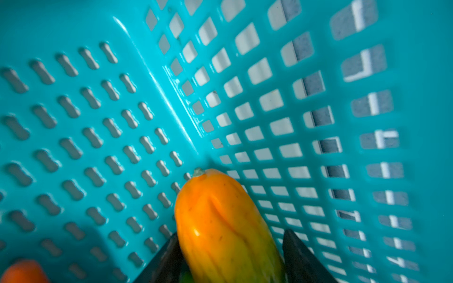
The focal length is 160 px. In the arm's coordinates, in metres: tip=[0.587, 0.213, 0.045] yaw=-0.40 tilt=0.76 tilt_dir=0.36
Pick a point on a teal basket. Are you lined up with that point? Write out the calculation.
Teal basket: pixel (232, 68)
Spot straight below the gripper: (228, 239)
Error right in the image ≈ -0.005 m (measured parallel to the ground, though from here the point appears right of the landing spot)
Error up in the image ≈ 0.090 m
Image right, in the arm's axes = (cos(yaw), sin(yaw)) = (cos(-0.40), sin(-0.40)) = (0.921, -0.389)
Image up, in the arm's axes = (-sin(yaw), cos(yaw)) = (0.389, 0.921)
Move = error right · image right + error up · image up = -0.005 · (0.921, -0.389) + 0.090 · (0.389, 0.921) = (0.030, 0.085) m
Target = tip + move = (0.587, 0.213) + (0.030, 0.085) = (0.617, 0.298) m
Length of the move = √(0.030² + 0.085²) = 0.090 m
Lined up (within 0.02 m)? 0.090 ≥ 0.02, so no
